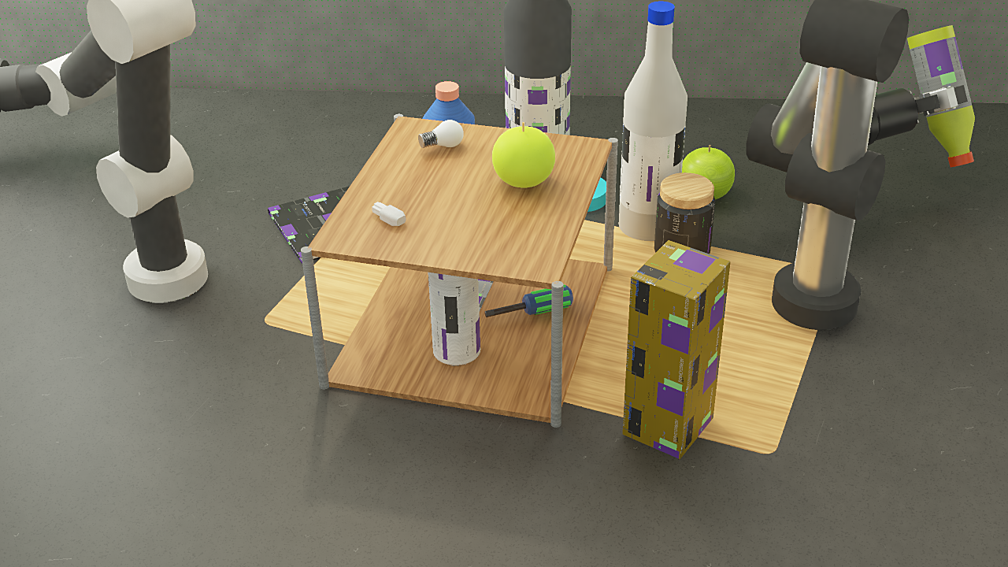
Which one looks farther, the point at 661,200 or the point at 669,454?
the point at 661,200

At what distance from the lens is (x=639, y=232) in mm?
1566

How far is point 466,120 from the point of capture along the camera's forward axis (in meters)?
1.601

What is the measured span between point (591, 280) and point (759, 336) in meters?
0.214

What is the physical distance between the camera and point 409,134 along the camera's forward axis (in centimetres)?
143.5

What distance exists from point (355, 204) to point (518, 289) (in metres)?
0.258

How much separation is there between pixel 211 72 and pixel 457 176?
754mm

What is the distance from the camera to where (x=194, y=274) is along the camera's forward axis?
148.0 cm

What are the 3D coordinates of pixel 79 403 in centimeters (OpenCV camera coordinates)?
(-45.9, 13.0, 133.4)

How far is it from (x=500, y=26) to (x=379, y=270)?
528 millimetres

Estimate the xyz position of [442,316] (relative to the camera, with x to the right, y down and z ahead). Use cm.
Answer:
(-6.6, 3.5, 132.1)

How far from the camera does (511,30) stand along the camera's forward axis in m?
1.582

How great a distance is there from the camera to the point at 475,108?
6.138 feet

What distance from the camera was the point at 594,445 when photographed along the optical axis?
1267 mm

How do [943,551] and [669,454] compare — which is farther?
[669,454]

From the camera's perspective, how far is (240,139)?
180.3cm

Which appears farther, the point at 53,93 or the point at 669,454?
the point at 53,93

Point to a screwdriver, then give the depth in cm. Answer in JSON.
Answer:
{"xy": [535, 302], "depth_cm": 142.0}

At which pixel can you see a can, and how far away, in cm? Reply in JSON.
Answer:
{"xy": [454, 318], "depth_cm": 131.9}
